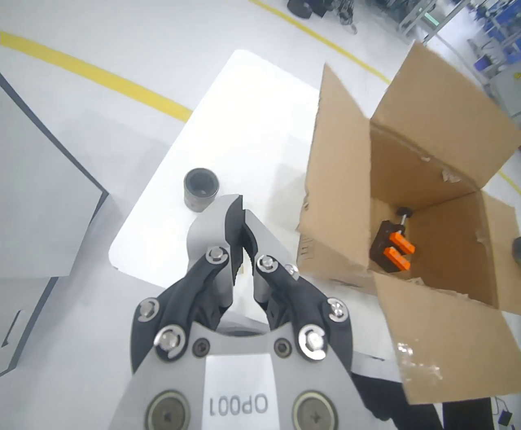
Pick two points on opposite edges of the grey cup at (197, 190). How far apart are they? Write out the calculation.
Real size ≈ 4.9 cm
Opposite edges: (183, 190), (218, 190)
Size in pixels = 218 - 183 = 35 px
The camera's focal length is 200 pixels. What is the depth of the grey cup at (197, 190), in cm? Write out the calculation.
Depth = focal length × real size / size in pixels = 200 × 4.9 / 35 = 28.0 cm
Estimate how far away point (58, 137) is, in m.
0.84
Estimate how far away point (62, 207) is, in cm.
57.7
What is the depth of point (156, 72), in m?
1.09
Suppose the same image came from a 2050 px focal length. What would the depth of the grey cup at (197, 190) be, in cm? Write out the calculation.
Depth = focal length × real size / size in pixels = 2050 × 4.9 / 35 = 287.0 cm
